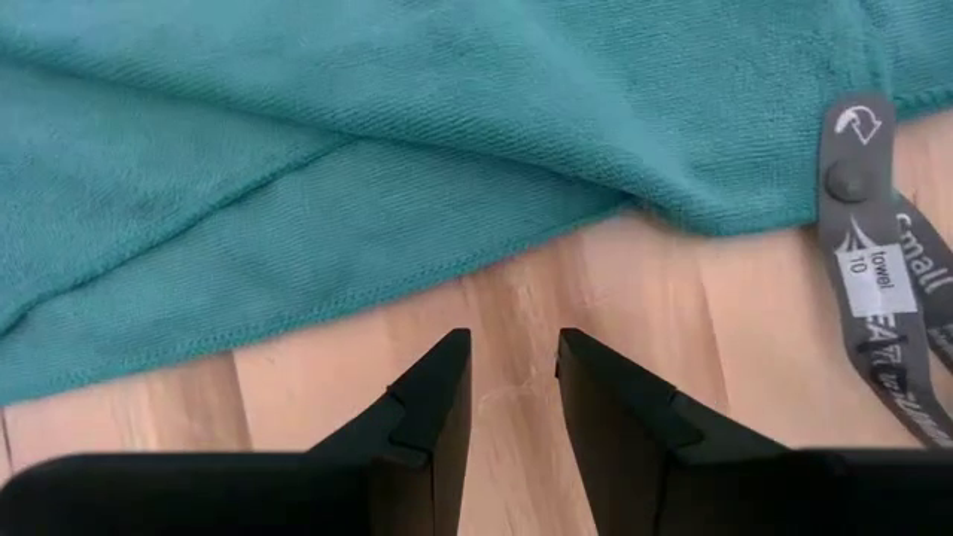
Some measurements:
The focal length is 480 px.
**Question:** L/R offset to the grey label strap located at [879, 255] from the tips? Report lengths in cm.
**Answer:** The TCP must translate sideways to align with the grey label strap located at [879, 255], by 9.0 cm right.

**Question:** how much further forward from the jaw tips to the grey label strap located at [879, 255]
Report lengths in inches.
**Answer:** Looking down the gripper's axis, the fingertips are behind the grey label strap located at [879, 255] by 0.7 in.

